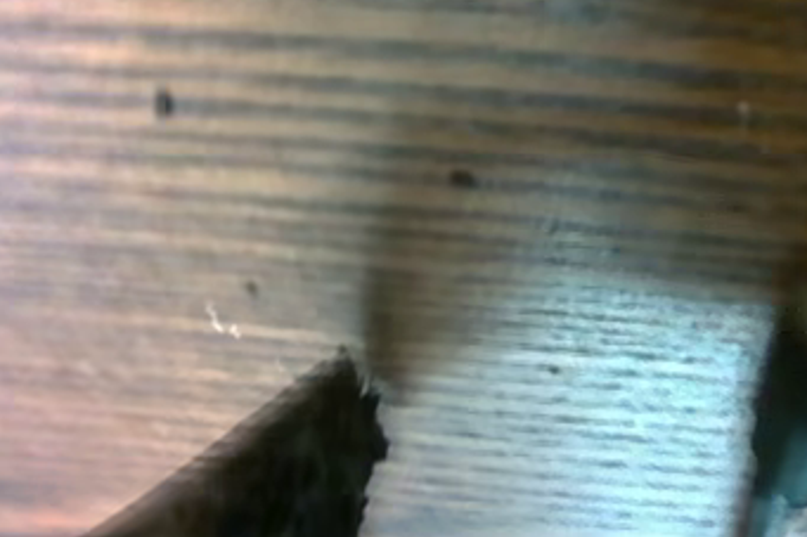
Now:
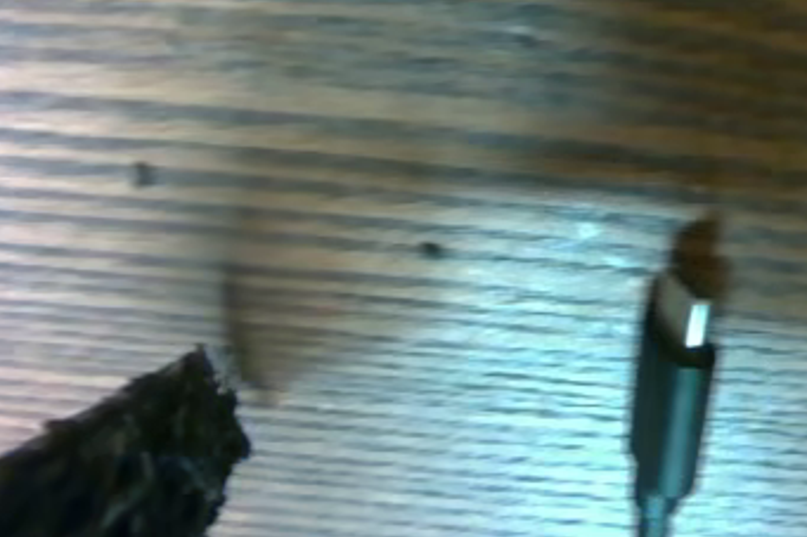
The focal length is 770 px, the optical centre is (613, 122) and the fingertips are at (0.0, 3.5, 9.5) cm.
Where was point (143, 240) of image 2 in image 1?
[169, 173]
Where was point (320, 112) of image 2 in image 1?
[344, 34]
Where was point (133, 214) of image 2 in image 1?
[158, 146]
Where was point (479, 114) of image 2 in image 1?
[510, 32]
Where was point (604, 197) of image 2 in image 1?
[642, 119]
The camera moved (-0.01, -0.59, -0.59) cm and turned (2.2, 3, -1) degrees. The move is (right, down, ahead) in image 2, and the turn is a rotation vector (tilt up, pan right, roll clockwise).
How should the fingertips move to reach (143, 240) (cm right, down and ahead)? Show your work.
Same point in image 1: (169, 173)
Lens distortion: small
Corrected for the turn = (169, 173) rotated by (-2.2, -3, 1) degrees = (111, 197)
Disparity in y = 197 - 240 = -43 px
Pixels from centre = 197 - 122 = 75 px
Depth = (focal length * move down - pixels from centre * move ahead) / disparity = (770 * (-0.59) - 75 * (-0.59)) / (-43) = (-454.3 - (-44.25)) / (-43) = -410.05 / (-43) = 9.5 cm
Right of the camera = (x - centre x) * depth / focal length = (143 - 613) * 9.5 / 770 = -5.8 cm
Down from the camera = (y - centre y) * depth / focal length = (240 - 122) * 9.5 / 770 = 1.5 cm
Offset = (right, down, depth) - fingertips = (-5.8, 1.5, 9.5) - (0.0, 3.5, 9.5) = (-5.8, -2.0, 0.0) cm
Would the fingertips close on that exact spot? no
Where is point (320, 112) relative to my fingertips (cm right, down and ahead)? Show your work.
Same point in image 1: (344, 34)
Lens distortion: small
Corrected for the turn = (344, 34) rotated by (-2.2, -3, 1) degrees = (300, 57)
Disparity in y = 57 - 112 = -55 px
Pixels from centre = 57 - 122 = -65 px
Depth = (focal length * move down - pixels from centre * move ahead) / disparity = (770 * (-0.59) - (-65) * (-0.59)) / (-55) = (-454.3 - 38.35) / (-55) = -492.65 / (-55) = 9.0 cm
Right of the camera = (x - centre x) * depth / focal length = (320 - 613) * 9.0 / 770 = -3.4 cm
Down from the camera = (y - centre y) * depth / focal length = (112 - 122) * 9.0 / 770 = -0.1 cm
Offset = (right, down, depth) - fingertips = (-3.4, -0.1, 9.0) - (0.0, 3.5, 9.5) = (-3.4, -3.6, -0.5) cm
Would the fingertips close on that exact spot? no
